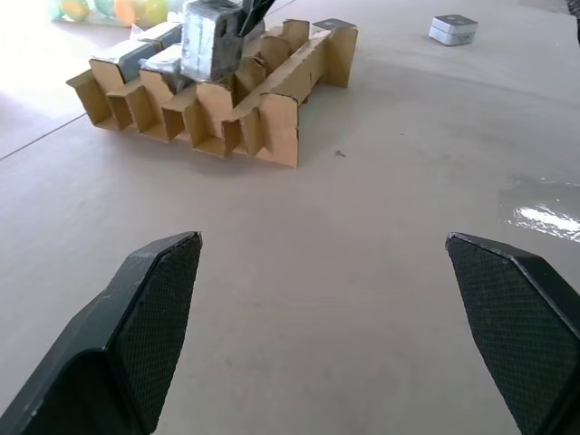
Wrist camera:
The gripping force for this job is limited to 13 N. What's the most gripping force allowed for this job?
13 N
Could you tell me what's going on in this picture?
A wrist or gripper camera looks between two dark fingers at a pale surface, where a cardboard divider holds several silvery boxes and another small silvery box sits off to the right.
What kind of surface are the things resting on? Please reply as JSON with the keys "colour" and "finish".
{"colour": "pale grey", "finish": "smooth"}
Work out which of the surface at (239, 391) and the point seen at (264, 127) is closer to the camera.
The surface at (239, 391) is in front.
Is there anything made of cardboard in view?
Yes, there is something made of brown cardboard.
